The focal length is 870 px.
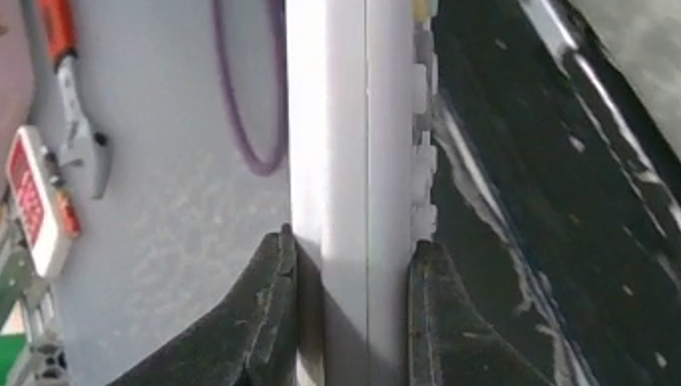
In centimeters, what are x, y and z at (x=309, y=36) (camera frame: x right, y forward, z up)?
(-0.4, 12.4, 2.3)

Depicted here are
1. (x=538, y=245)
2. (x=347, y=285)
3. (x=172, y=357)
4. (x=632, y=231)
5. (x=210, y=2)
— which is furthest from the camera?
(x=210, y=2)

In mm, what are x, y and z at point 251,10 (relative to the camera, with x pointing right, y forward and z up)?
(-48, 475, 100)

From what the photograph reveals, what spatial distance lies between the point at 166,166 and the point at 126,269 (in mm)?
88

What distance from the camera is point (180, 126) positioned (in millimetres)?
540

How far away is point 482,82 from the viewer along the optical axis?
0.336m

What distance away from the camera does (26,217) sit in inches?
28.12

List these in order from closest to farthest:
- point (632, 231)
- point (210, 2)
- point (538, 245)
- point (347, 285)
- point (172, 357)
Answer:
point (172, 357)
point (347, 285)
point (632, 231)
point (538, 245)
point (210, 2)

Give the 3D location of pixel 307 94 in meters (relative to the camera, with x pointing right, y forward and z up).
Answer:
(-0.005, 0.126, 0.014)

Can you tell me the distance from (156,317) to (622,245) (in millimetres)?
351

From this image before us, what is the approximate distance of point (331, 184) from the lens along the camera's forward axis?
0.416 ft

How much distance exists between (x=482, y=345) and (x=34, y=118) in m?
0.711

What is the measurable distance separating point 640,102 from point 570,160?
3.4 centimetres

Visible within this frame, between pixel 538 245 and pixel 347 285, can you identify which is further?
pixel 538 245

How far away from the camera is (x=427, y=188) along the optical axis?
0.133 meters

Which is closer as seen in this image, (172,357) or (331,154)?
(172,357)

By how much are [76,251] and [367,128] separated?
58.4 centimetres

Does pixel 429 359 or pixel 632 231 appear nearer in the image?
pixel 429 359

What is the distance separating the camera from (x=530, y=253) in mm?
314

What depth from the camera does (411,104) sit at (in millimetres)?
126

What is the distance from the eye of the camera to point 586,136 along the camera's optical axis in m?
0.297

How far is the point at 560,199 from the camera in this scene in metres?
0.305
